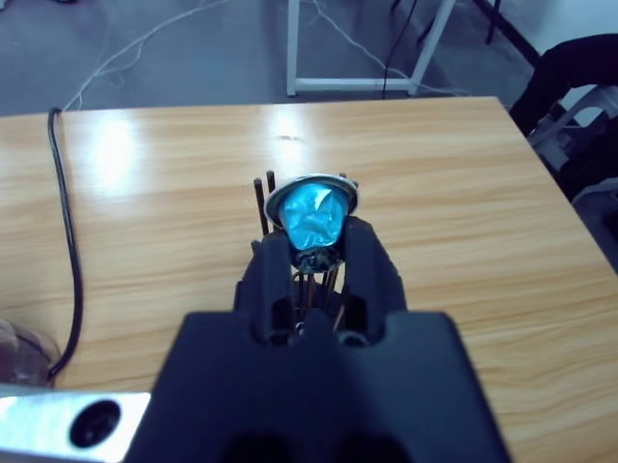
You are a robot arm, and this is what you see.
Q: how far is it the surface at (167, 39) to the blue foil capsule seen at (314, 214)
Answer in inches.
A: 86.8 in
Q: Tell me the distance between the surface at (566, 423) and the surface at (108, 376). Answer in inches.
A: 16.8 in
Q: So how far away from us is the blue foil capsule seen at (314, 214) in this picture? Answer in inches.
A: 4.3 in
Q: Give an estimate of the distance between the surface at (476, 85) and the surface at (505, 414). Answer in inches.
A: 81.6 in
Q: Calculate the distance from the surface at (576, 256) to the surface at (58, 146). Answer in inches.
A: 26.4 in
